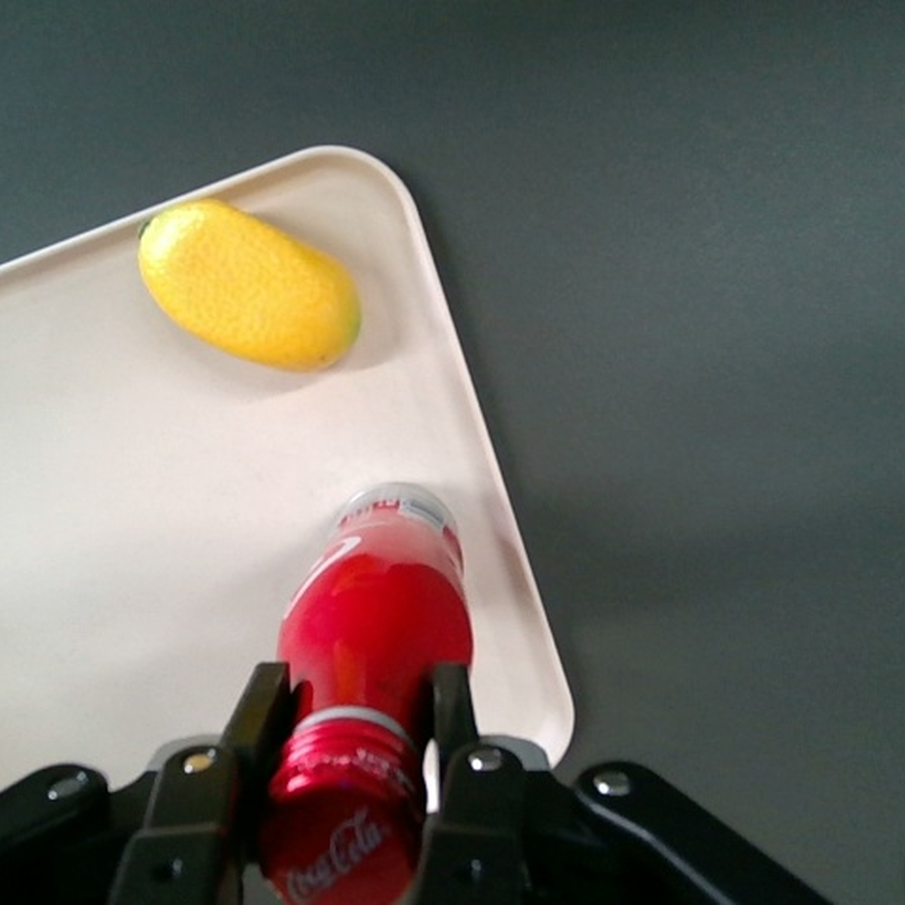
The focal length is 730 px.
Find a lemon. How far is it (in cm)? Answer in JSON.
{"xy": [251, 287], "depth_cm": 24.4}
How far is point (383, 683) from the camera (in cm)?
13.9
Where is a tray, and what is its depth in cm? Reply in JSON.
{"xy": [70, 547], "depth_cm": 30.8}
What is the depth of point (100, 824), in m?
0.102
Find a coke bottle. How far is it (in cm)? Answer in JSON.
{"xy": [372, 632], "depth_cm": 15.2}
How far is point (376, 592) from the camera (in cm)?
16.5
